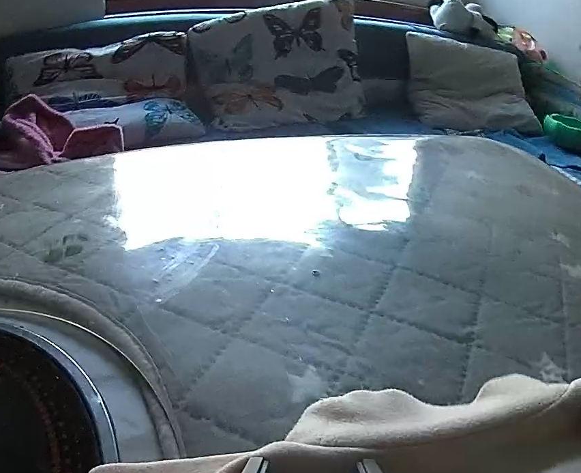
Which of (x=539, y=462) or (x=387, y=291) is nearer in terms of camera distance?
(x=539, y=462)

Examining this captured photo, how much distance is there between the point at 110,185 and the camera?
1.279ft

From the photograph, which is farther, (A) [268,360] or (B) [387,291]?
(B) [387,291]

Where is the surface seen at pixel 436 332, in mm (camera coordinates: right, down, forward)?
(77, 48, 254)

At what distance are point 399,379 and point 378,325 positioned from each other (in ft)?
0.132

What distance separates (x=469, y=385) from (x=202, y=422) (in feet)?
0.406

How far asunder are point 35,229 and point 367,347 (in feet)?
0.788

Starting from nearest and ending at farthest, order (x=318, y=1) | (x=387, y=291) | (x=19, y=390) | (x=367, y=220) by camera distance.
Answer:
(x=19, y=390), (x=387, y=291), (x=367, y=220), (x=318, y=1)

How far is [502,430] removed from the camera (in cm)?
16.7

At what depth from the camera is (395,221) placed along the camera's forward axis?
0.365 metres

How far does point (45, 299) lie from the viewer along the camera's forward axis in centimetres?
25.7

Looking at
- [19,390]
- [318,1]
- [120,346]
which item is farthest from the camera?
[318,1]

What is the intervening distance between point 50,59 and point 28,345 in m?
1.537

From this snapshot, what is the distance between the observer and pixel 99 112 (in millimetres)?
1422

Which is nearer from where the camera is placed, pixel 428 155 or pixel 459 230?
pixel 459 230

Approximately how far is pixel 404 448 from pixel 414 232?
21.3 centimetres

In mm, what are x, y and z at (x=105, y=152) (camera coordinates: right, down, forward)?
(-476, -234, 1249)

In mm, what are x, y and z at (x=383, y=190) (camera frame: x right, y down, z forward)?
(76, -39, 412)

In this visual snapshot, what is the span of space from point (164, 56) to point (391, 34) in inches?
36.54

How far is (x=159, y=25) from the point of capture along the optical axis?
1654 mm

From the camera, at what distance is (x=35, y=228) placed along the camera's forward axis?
324mm

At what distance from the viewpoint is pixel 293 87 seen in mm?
1770

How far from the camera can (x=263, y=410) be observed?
0.651ft
